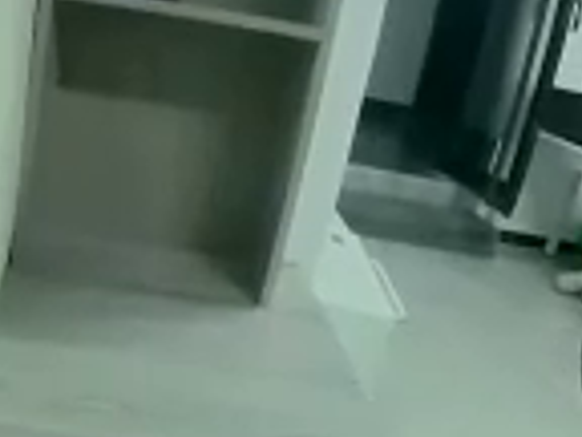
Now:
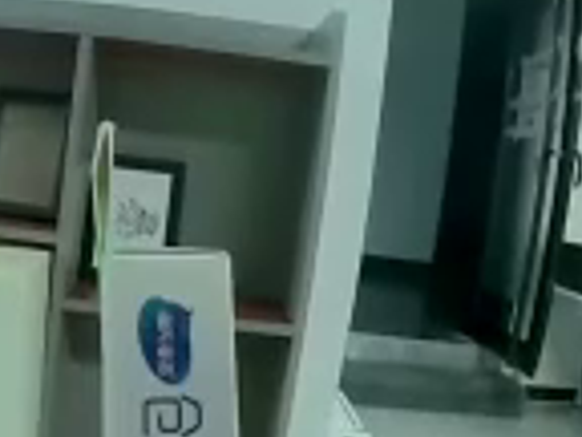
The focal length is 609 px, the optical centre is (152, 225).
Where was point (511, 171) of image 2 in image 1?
[507, 11]
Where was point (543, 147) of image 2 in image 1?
out of view
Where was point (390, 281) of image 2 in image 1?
[372, 113]
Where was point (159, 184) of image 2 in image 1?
out of view
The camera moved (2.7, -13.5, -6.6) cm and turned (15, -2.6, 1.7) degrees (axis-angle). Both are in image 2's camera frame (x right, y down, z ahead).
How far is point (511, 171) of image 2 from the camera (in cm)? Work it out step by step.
Match in image 1: (507, 11)
Lens distortion: too large to triangulate
Estimated depth ≈ 318.5 cm
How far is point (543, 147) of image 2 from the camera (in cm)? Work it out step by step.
Match in image 1: out of view, so can't triangulate
Estimated depth ≈ 288.2 cm
